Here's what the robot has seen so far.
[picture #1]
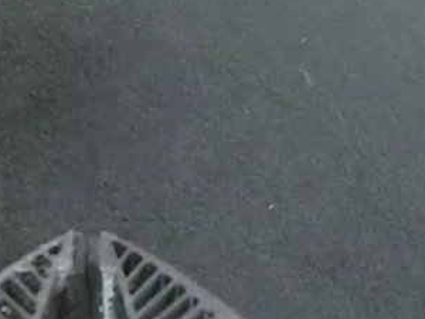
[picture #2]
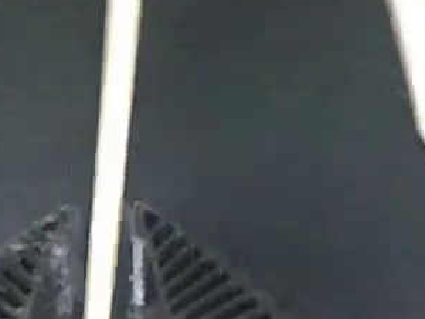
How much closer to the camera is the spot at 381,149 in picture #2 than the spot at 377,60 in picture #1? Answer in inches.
6.2

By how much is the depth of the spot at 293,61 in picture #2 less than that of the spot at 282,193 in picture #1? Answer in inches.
3.3

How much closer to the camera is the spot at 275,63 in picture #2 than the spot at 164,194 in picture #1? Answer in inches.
2.5

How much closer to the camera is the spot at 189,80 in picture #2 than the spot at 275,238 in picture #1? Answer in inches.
3.1

